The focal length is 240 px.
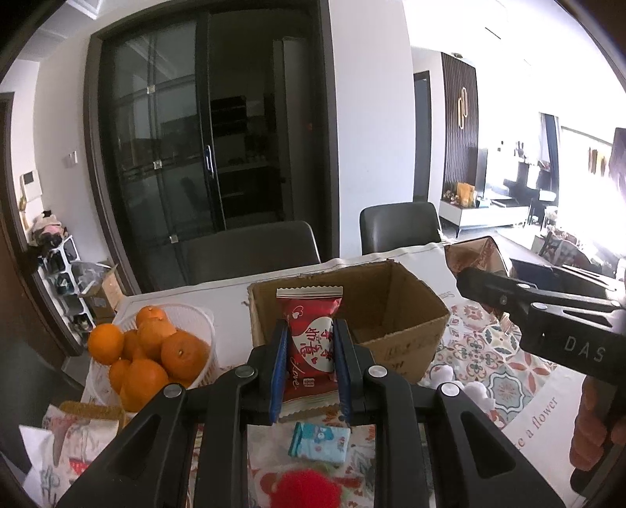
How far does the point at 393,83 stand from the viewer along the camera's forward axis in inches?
45.71

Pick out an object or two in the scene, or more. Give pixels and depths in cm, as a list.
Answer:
- open cardboard box (411,309): 34.2 cm
- small blue packet (319,438): 24.4 cm
- red snack packet (311,340): 10.3 cm
- gold packet (475,254): 12.4 cm

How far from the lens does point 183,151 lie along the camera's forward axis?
116.9 centimetres

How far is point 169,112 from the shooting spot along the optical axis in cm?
102.2

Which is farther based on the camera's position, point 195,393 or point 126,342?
point 126,342

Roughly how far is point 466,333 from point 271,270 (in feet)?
1.679

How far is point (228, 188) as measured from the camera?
1.580 metres

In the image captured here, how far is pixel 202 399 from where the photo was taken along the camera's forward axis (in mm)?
64

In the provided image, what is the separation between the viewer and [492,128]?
7.226ft

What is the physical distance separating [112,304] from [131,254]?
1.250ft

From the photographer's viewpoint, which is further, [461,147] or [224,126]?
[461,147]

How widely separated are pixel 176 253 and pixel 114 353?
1320 mm

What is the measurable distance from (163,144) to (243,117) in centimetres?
57.0

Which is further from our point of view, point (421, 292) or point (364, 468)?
point (421, 292)

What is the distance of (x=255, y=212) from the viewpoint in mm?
1722

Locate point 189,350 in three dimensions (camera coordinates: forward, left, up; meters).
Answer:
(0.278, 0.161, -0.114)

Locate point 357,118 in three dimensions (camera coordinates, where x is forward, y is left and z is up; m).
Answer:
(1.244, -0.289, 0.894)

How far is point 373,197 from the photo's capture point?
152.5 centimetres
